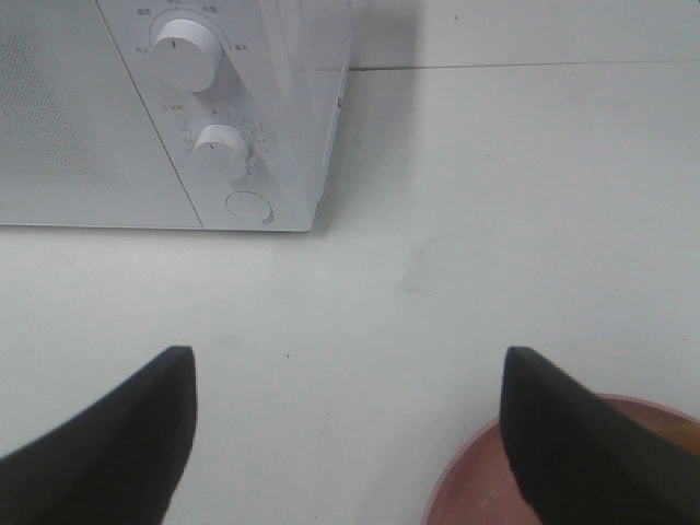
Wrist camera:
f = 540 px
### what sideways move puts the gripper in line with the microwave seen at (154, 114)? Answer in a sentence.
The sideways correction needed to align the end effector with the microwave is 0.12 metres left.

### Please give the three-axis offset from the jaws to the pink plate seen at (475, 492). Answer in a sentence.
The end effector reaches the pink plate with its fingertips after moving 0.07 metres right, 0.17 metres down and 0.14 metres forward.

### Is the gripper going to be short of the microwave even after moving 0.61 metres in the direction it points?
no

### How much up or down, in gripper terms, separates the jaws' aim from the microwave? Answer in a sentence.
Looking through the wrist camera, the vertical separation between the gripper's forward line and the microwave is 0.02 metres up.

